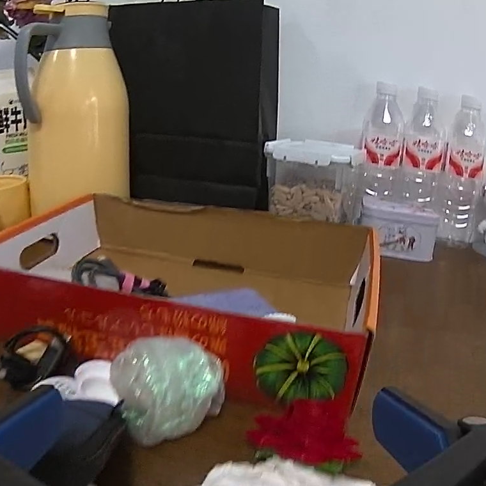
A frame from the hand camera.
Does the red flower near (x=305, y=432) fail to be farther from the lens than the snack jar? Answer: Yes.
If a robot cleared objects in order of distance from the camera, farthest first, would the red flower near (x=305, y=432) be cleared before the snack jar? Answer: No.
